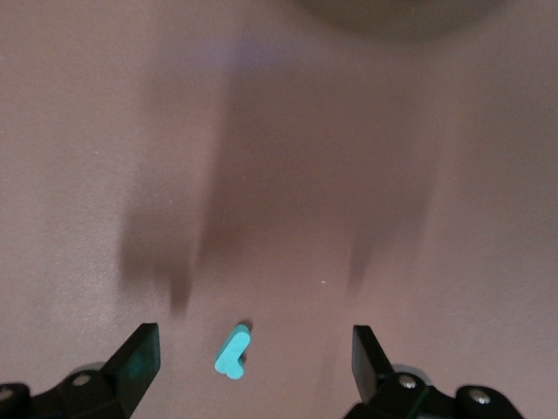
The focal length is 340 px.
(1) How far does point [159, 41] lie from the point of view of this shot? Spell it out.
Solution: fifteen centimetres
(2) Depth reading at point [391, 80]? Spell it out.
Solution: seventeen centimetres
(3) From the camera, how far is point [392, 180]? Spell it out.
Solution: eighteen centimetres
(4) Could you work out the distance between point [391, 80] and point [392, 180]? Spell it out.
Solution: five centimetres
(5) Quick one: depth of point [130, 52]? Spell it out.
Solution: fifteen centimetres
(6) Estimate depth: point [94, 256]. Spell it out.
Solution: sixteen centimetres
(7) What's the depth of point [268, 81] in this frame? Spell it out.
Solution: sixteen centimetres
